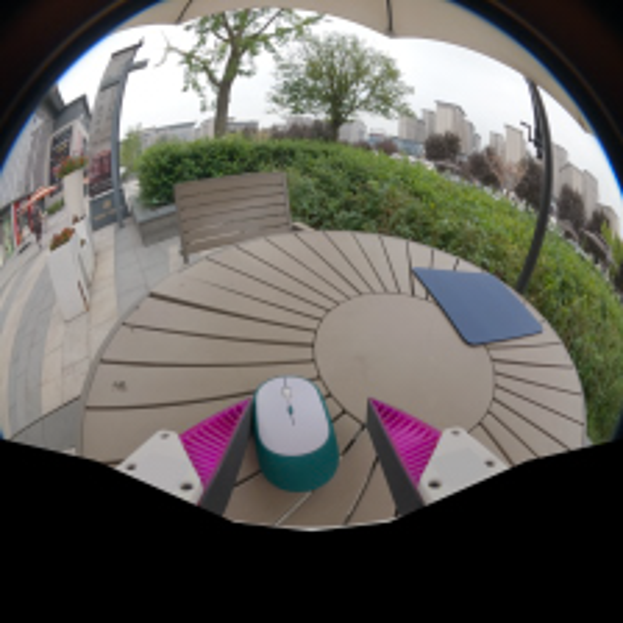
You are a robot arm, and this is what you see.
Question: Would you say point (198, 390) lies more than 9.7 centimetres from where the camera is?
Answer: yes

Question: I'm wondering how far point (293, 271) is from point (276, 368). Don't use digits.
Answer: twenty centimetres

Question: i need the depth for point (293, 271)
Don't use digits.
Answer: forty centimetres

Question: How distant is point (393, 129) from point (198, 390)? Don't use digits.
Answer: six hundred one centimetres

